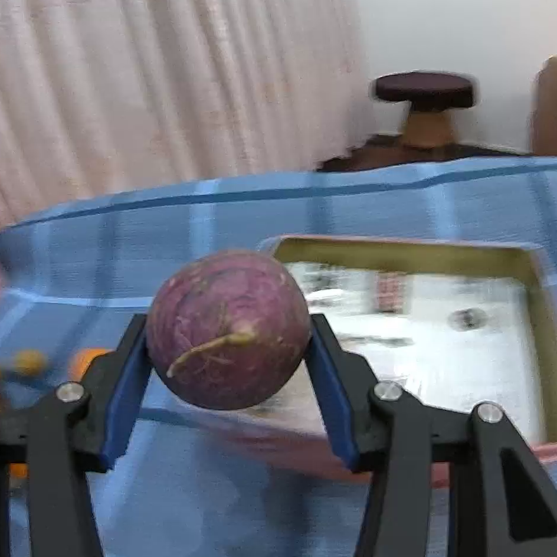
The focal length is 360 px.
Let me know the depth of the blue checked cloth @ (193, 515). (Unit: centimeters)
14.4
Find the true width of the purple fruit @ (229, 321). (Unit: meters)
0.048
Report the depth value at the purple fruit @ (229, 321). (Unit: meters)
0.091
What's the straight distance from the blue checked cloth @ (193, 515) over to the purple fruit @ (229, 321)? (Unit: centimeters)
13.6
